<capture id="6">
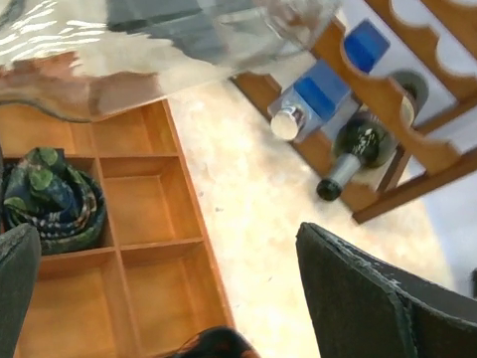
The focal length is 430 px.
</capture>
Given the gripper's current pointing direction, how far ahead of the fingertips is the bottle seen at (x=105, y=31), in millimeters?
79
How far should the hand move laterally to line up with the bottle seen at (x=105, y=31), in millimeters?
27 left
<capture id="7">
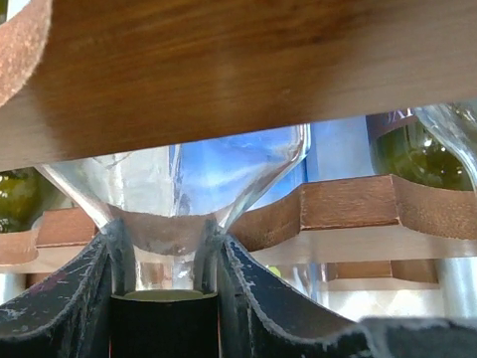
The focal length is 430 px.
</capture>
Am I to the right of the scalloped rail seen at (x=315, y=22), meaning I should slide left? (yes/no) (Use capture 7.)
no
